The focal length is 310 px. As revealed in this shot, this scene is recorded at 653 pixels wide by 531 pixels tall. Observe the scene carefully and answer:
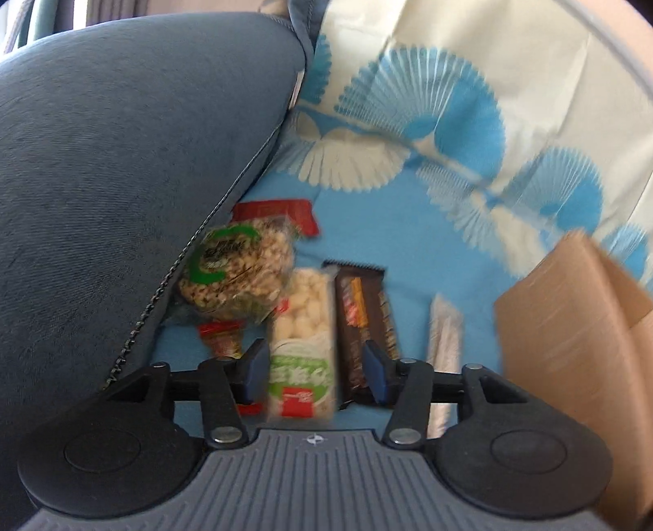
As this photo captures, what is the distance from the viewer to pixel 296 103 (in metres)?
0.356

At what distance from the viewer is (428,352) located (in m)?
0.220

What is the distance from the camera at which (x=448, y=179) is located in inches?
16.15

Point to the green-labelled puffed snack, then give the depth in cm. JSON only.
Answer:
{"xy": [302, 331], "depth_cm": 18.3}

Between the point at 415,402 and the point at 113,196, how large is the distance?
0.125 meters

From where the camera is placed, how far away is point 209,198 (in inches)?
7.90

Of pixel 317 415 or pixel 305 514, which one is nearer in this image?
pixel 305 514

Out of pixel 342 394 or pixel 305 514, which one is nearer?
pixel 305 514

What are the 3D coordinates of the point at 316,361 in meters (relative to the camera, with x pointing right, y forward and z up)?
(-0.001, 0.172, -0.051)

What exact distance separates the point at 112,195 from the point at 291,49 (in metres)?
0.301

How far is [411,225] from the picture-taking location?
1.082ft

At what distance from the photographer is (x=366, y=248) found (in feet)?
0.936

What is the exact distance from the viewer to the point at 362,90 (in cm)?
35.2

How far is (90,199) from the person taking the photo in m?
0.085

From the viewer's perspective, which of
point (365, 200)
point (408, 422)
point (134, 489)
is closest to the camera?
point (134, 489)

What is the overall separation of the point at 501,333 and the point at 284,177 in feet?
0.937

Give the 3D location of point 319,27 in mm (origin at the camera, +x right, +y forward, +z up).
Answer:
(4, 318, 338)

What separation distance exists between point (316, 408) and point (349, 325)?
0.229 ft
